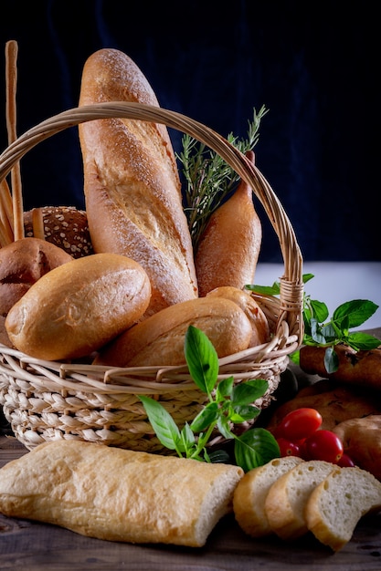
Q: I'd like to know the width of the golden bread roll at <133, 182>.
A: 96 millimeters
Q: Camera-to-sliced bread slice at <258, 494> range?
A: 795 millimeters
